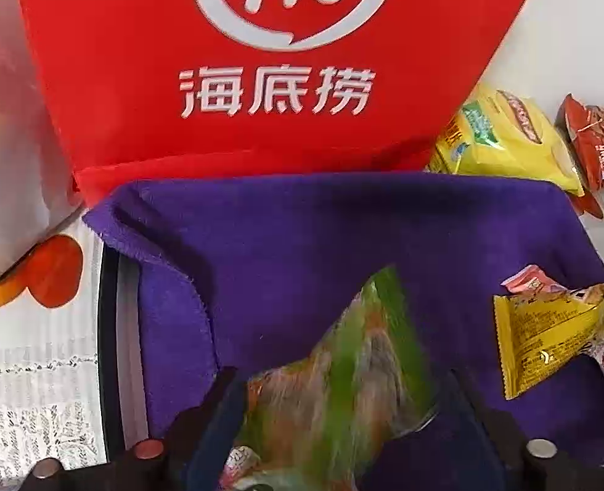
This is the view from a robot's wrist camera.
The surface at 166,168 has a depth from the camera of 19.5 cm.
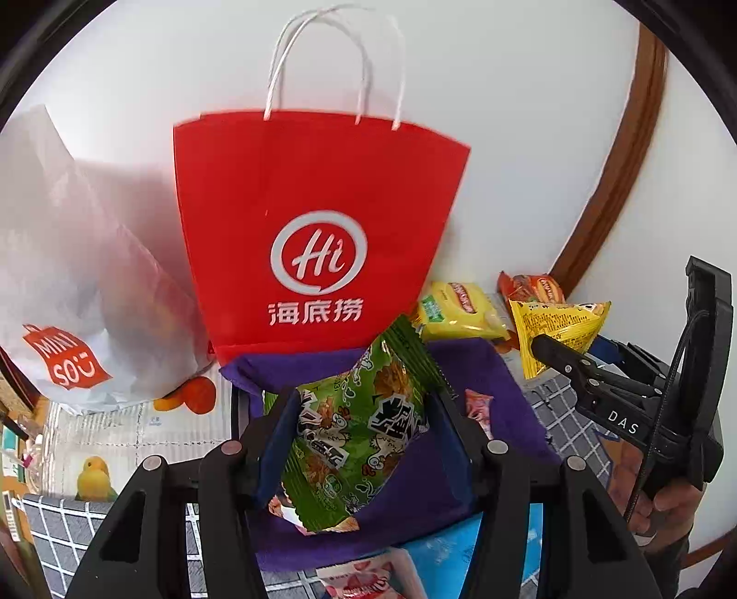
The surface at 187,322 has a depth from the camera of 26.4 cm.
